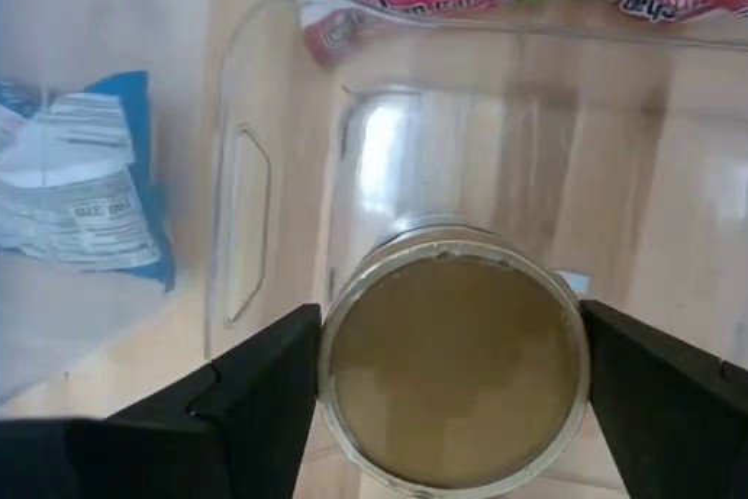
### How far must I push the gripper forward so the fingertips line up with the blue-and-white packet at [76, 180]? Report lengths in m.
Approx. 0.130 m

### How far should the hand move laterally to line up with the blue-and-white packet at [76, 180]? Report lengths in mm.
Left: 177 mm

